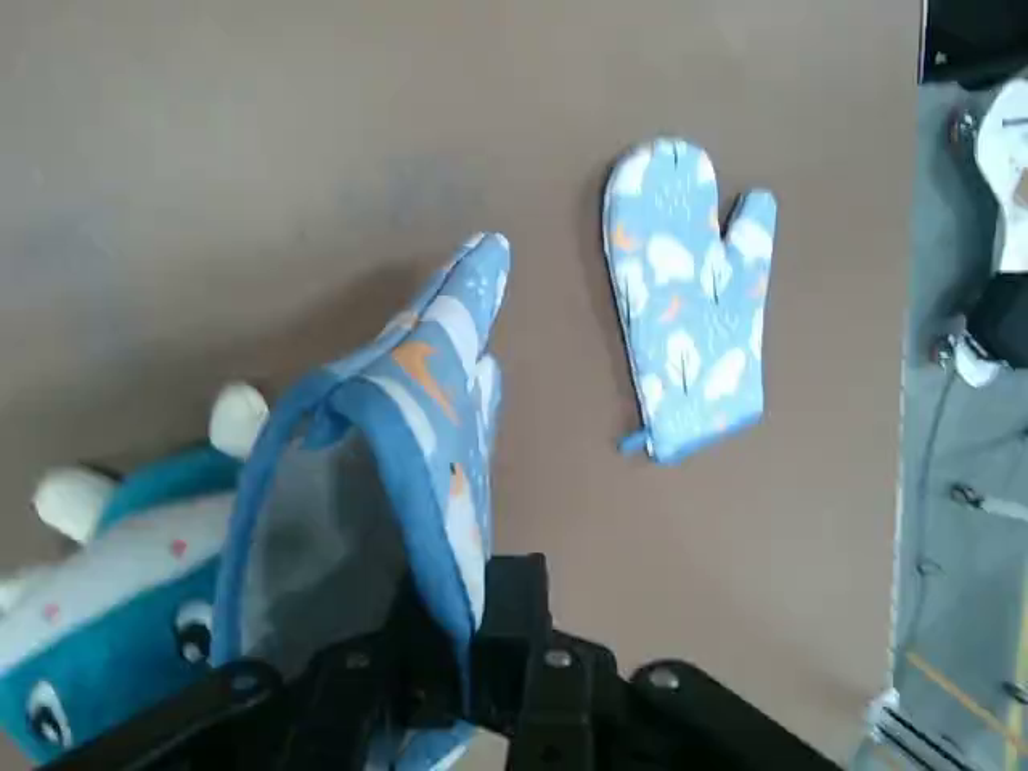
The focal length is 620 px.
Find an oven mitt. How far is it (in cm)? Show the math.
Location: (691, 288)
Edges: (689, 143), (689, 453)
Size in the image = 453 - 143 = 310 px
Actual size ≈ 25.7 cm
Depth = focal length · actual size / size in the image = 620 · 25.7 / 310 = 51.4 cm
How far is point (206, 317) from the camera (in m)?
0.375
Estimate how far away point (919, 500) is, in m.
2.149
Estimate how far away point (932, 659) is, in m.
2.501
